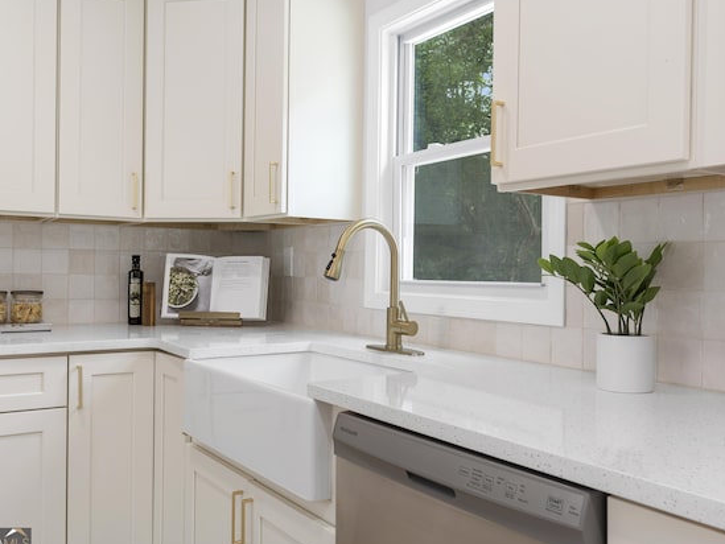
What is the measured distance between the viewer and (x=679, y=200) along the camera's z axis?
4.87 ft

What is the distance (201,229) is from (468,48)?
1.59m

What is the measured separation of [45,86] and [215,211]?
0.76m

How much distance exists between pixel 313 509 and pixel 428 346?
2.67 ft

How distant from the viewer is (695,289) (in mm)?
1456

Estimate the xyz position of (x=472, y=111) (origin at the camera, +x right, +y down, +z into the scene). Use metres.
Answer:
(0.36, -0.52, 2.19)

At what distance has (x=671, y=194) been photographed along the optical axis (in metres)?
1.50

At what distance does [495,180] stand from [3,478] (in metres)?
1.85

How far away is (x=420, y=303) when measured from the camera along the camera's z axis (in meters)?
2.25

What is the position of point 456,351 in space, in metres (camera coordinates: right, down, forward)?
(0.29, 0.24, 2.06)

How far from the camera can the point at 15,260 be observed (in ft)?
9.11

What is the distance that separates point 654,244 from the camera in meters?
1.54

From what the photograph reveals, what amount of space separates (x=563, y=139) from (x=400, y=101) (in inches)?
49.6

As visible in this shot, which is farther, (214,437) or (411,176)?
(411,176)

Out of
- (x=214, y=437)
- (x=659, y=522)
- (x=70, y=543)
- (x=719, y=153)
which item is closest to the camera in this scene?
(x=659, y=522)

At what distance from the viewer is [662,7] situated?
1.14 metres

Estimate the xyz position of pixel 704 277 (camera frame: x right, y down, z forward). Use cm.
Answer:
(73, 1, 144)

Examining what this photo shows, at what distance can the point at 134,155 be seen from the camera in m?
2.69

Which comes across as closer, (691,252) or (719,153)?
(719,153)

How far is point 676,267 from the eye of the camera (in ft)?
4.89

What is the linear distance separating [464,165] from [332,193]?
1.76 feet

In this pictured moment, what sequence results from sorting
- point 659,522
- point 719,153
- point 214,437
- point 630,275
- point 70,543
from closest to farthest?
point 659,522, point 719,153, point 630,275, point 214,437, point 70,543

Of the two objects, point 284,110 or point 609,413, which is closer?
point 609,413
